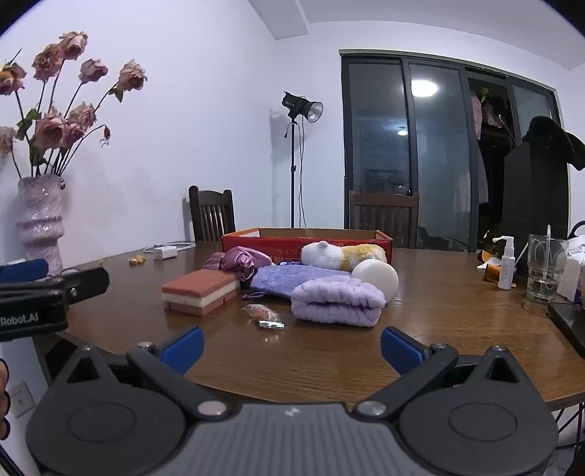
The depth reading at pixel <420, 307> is 34 centimetres.
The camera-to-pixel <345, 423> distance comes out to 5 centimetres.
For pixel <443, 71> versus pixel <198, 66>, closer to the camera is pixel <198, 66>.
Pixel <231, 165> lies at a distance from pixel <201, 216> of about 56 centimetres.
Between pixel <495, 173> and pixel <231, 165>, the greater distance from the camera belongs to pixel <495, 173>.
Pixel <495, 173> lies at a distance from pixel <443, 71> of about 131 centimetres.
